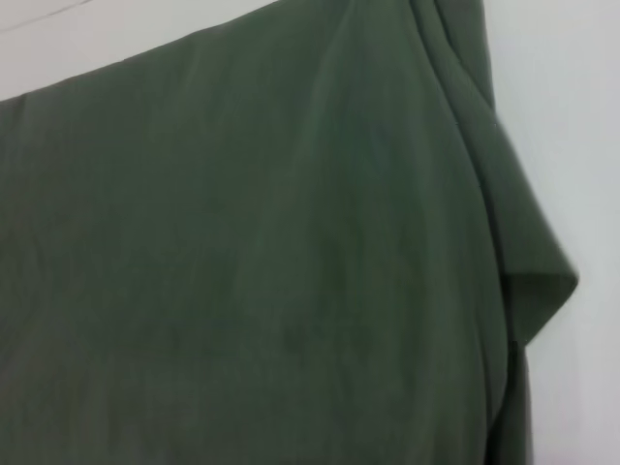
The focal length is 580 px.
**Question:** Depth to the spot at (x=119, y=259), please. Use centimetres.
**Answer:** around 29.7 centimetres

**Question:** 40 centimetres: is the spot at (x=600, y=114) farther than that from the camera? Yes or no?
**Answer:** no

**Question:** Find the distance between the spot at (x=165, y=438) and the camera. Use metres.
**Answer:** around 0.252 metres

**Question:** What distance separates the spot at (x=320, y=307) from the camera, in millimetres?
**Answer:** around 237 millimetres

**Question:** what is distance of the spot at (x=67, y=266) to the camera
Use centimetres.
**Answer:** around 31.2 centimetres

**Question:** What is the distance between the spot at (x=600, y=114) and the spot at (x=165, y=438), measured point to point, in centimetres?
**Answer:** around 21.6 centimetres

